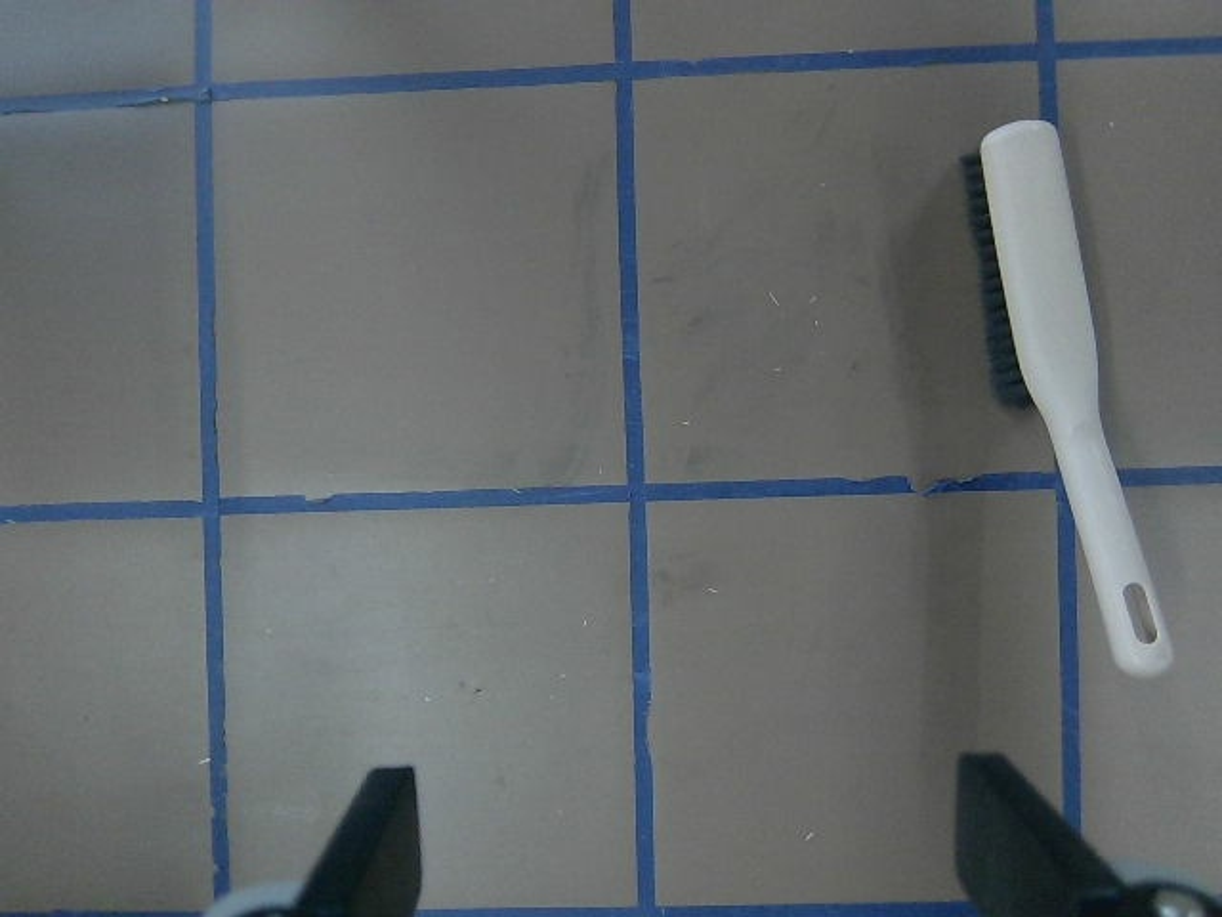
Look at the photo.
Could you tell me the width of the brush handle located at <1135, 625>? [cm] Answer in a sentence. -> The true width of the brush handle located at <1135, 625> is 2.4 cm.
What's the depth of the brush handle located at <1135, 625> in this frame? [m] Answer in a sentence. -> The camera is separated from the brush handle located at <1135, 625> by 0.403 m.
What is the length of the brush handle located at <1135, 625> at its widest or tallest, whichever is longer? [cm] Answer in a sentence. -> The estimate for the length of the brush handle located at <1135, 625> is 12.0 cm.
